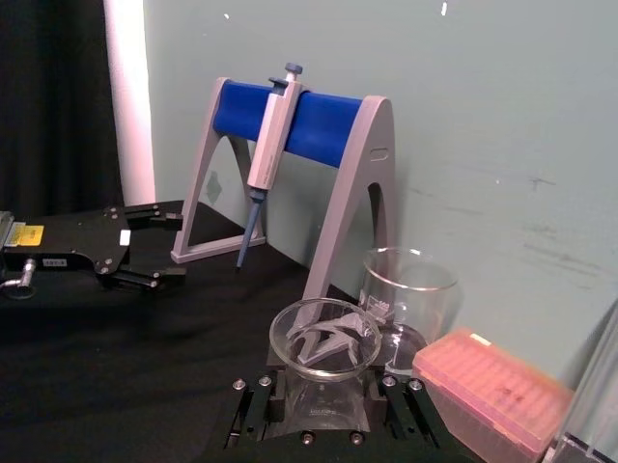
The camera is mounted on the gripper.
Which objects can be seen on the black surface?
pipette, stand, two glass beakers, pink-lidded box, robot gripper
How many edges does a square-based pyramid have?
eight
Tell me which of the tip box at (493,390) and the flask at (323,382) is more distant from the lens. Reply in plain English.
The tip box, it's more distant.
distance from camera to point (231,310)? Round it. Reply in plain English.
It's 0.48 m away.
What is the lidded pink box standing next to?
a clear glass beaker
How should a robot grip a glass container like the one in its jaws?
gently but securely, keeping it upright
